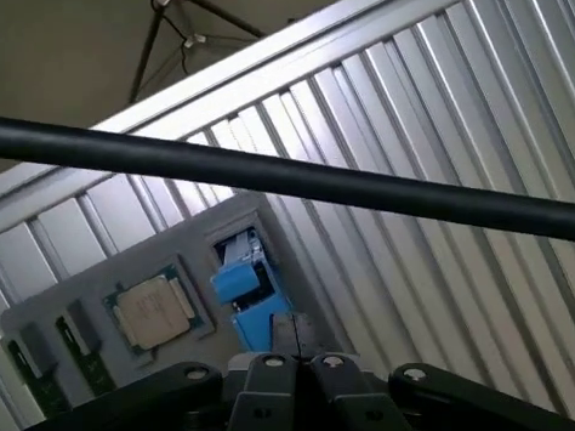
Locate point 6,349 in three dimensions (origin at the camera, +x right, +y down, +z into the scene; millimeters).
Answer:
(-179, 85, 293)

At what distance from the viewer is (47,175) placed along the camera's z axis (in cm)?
32.1

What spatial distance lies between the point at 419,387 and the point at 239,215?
23.0cm

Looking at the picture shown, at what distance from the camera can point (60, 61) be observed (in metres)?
1.115

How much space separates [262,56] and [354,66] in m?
0.064

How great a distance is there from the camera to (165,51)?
1030 millimetres

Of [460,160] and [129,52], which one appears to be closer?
[460,160]

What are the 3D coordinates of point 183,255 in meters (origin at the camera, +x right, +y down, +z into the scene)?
(-0.071, 0.027, 0.323)

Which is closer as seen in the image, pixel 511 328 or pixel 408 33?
pixel 408 33

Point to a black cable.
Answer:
(233,173)

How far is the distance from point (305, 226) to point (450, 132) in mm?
121

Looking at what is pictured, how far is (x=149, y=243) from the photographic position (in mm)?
325

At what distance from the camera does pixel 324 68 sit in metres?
0.330

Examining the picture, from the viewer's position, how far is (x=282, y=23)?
1155mm

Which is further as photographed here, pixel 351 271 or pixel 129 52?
pixel 129 52

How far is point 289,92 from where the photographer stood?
1.085ft

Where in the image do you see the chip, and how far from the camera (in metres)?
[154, 312], 0.312 metres

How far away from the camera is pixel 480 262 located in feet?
1.151

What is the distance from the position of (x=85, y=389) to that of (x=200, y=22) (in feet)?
2.835
